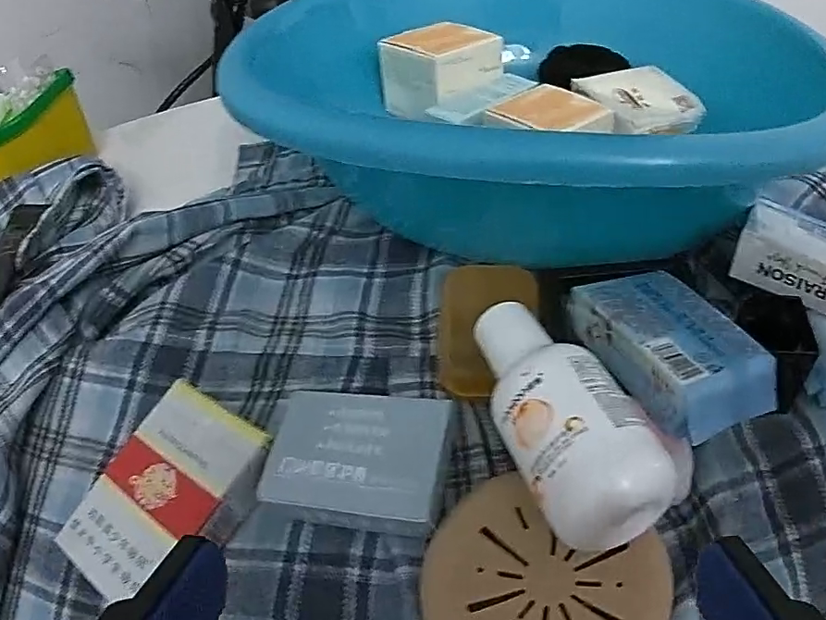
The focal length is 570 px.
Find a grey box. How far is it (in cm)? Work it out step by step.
Position in the image: (359, 461)
Edges: (343, 524), (372, 395)
Size in the image = √((372 - 343)² + (524 - 395)²) = 132 px
Real size ≈ 4.8 cm
Distance from the camera = focal length × real size / size in the image = 570 × 4.8 / 132 = 20.7 cm
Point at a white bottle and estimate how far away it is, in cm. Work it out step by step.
Position in the image: (574, 427)
Edges: (518, 469), (612, 378)
Size in the image = √((612 - 518)² + (469 - 378)²) = 131 px
Real size ≈ 3.8 cm
Distance from the camera = focal length × real size / size in the image = 570 × 3.8 / 131 = 16.5 cm
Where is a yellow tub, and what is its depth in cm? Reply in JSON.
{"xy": [18, 139], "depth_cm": 30.8}
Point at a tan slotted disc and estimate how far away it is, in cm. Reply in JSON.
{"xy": [546, 610], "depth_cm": 16.3}
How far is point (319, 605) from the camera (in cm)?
18.2
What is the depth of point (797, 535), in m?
0.176
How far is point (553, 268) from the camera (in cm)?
24.3
